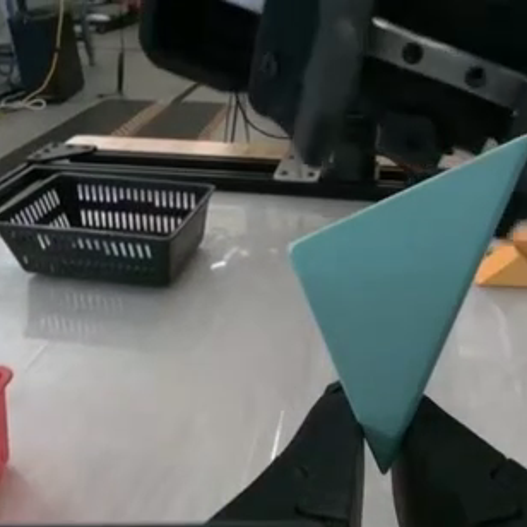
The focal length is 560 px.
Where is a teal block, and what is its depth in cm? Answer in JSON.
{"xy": [384, 266], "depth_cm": 9.1}
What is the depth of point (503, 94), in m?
0.158
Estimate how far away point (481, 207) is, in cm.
9.0
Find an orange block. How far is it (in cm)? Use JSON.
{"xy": [505, 271], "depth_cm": 46.4}
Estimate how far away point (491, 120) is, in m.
0.165
